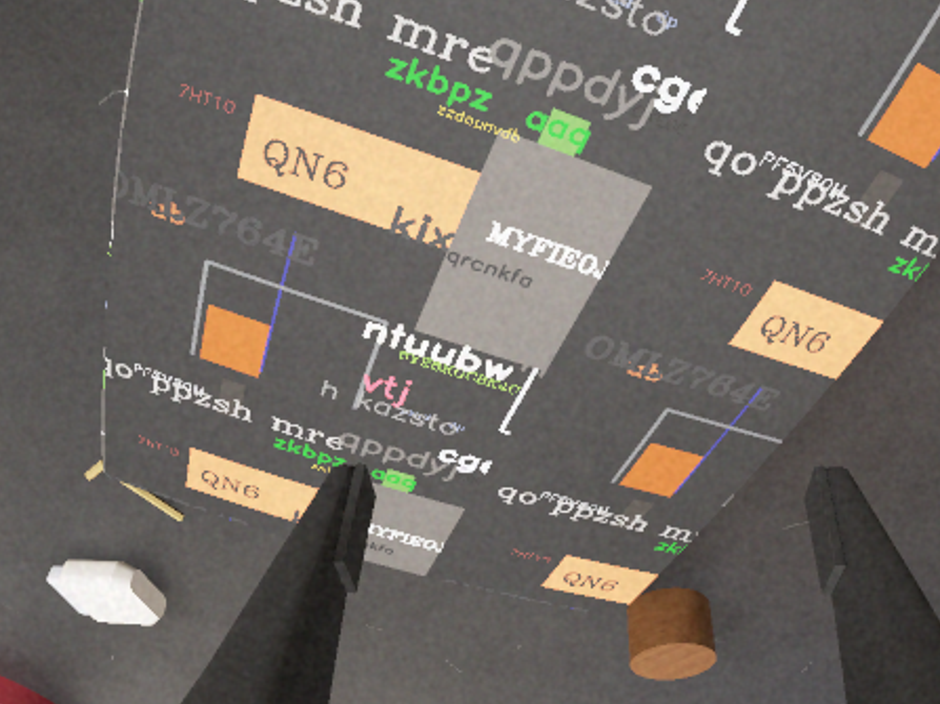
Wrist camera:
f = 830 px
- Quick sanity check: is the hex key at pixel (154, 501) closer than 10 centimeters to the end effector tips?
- no
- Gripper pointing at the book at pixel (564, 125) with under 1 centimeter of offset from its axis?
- no
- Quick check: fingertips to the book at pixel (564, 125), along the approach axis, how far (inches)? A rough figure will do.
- Looks like 2 inches.
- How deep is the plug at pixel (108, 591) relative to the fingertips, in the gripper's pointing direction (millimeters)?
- Still 43 millimeters.
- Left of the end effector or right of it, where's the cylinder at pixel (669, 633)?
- Right, that's it.
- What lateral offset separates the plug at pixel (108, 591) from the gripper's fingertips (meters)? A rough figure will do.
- About 0.17 meters left.
